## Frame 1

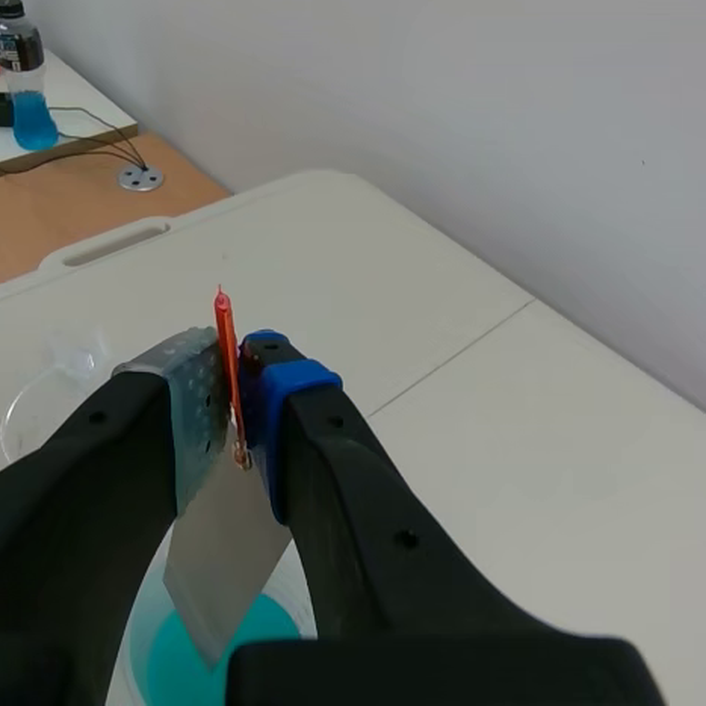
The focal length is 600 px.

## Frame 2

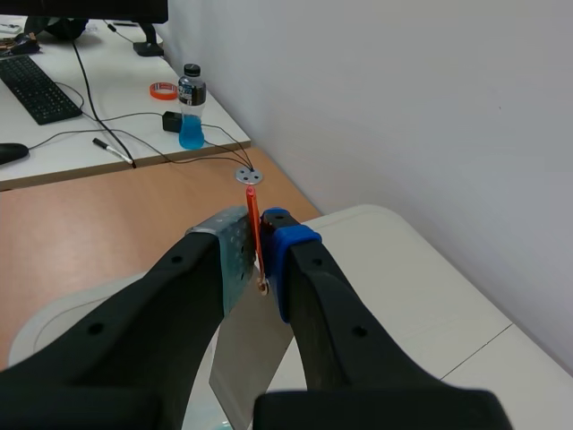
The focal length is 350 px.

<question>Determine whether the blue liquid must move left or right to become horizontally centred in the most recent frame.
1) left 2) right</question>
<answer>2</answer>
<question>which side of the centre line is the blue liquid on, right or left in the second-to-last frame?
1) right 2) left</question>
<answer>2</answer>
